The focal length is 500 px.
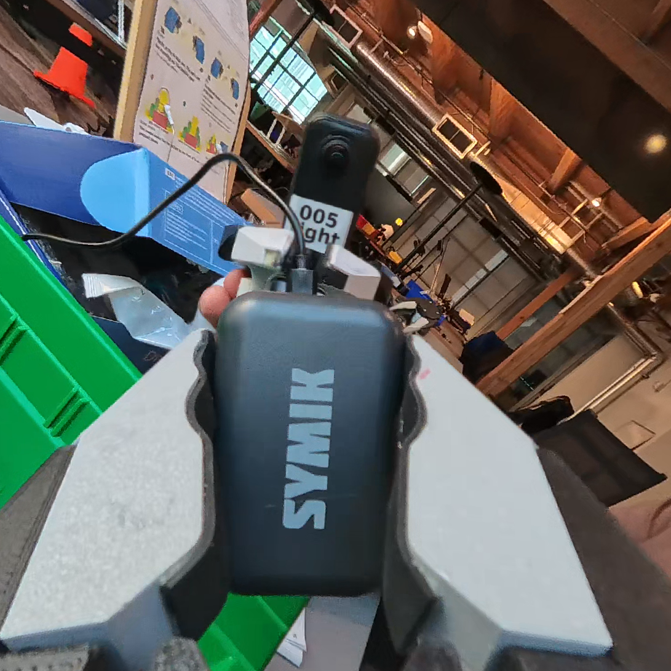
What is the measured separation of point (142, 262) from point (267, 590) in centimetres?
38.1

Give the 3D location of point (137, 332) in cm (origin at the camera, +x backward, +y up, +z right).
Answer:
(-34.6, 0.0, -14.2)

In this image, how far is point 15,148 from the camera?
35.8 centimetres

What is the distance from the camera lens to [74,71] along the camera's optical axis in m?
3.475

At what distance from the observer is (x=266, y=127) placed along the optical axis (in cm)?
500.5

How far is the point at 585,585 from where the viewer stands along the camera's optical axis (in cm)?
6.7

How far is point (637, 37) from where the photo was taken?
4.090 metres

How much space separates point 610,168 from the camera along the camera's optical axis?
4137 mm

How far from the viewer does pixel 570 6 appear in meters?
4.200

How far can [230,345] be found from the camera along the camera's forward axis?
0.376ft

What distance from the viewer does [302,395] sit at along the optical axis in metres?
0.115

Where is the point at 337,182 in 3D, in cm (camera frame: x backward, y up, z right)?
(-31.1, 8.9, -0.1)

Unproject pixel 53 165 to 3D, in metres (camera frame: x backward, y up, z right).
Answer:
(-0.338, 0.112, -0.192)
